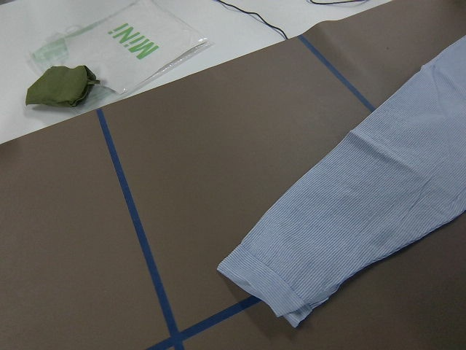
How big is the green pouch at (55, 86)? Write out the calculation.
Real size ≈ 12.8 cm
Opposite edges: (30, 86), (92, 86)
Size in the image = 92 − 30 = 62 px
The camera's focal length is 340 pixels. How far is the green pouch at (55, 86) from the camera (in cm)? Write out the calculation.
Depth = focal length × real size ÷ size in the image = 340 × 12.8 ÷ 62 = 70.2 cm
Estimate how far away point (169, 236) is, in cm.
44.7
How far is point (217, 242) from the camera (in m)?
0.439
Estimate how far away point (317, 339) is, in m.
0.371
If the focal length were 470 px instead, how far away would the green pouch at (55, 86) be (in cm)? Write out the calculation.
Depth = focal length × real size ÷ size in the image = 470 × 12.8 ÷ 62 = 97.0 cm
